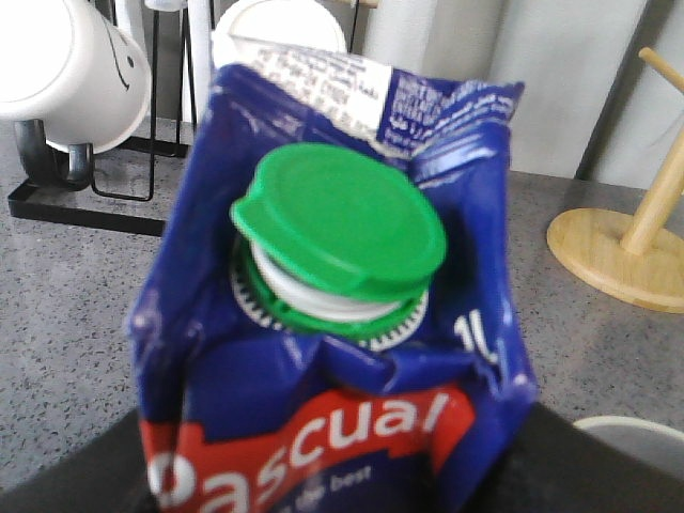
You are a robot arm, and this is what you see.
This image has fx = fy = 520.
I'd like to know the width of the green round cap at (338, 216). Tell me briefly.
28 mm wide.

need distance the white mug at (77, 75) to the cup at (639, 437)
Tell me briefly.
328 mm or so.

